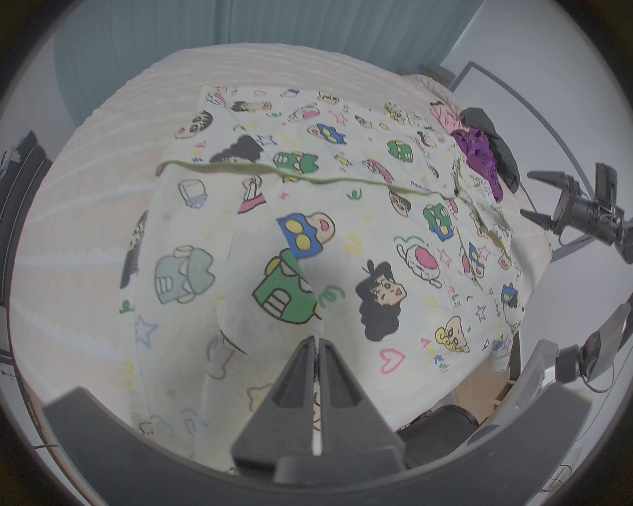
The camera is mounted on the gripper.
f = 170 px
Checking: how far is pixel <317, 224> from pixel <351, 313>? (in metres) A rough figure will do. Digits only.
0.08

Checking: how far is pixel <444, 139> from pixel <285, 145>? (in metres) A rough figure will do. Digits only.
0.40

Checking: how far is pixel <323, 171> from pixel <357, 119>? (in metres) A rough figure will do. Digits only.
0.17

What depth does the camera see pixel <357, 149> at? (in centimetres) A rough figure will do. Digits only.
21

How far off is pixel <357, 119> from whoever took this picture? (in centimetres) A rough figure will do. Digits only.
24

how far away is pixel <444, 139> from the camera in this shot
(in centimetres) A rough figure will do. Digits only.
30

